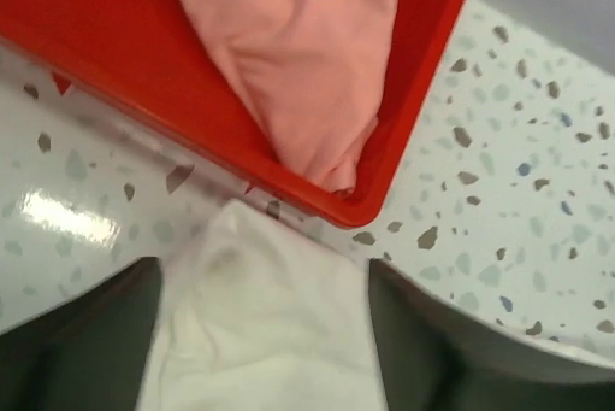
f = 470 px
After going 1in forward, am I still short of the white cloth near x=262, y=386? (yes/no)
yes
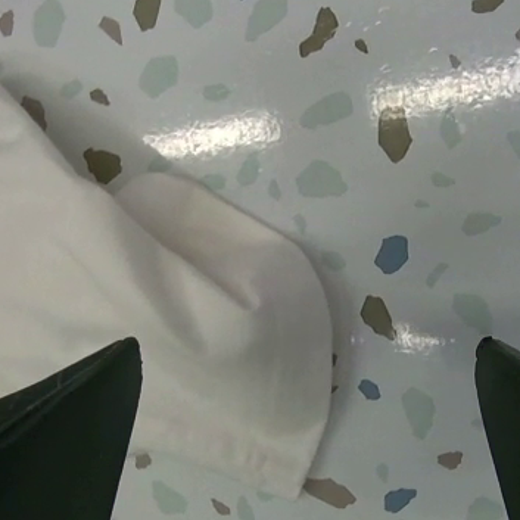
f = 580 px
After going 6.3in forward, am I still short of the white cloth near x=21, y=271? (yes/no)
no
